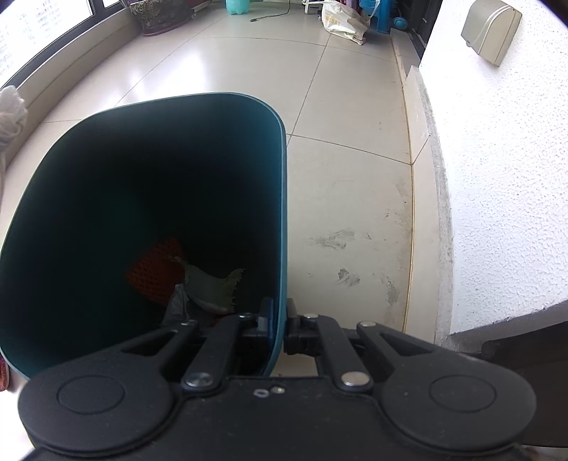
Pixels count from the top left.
point 168,185 camera distance: 27.3 centimetres
Euclidean distance point 497,223 to point 291,51: 92.4 centimetres
viewer distance to point 497,223: 25.9 centimetres
point 164,78 camera depth: 70.5 centimetres
camera-nearest of point 348,277 and point 239,113: Point 239,113
distance between point 239,113 and point 348,277: 33.6 centimetres
Distance (point 316,71, point 168,185): 72.4 centimetres
camera range to point 316,71: 72.5 centimetres
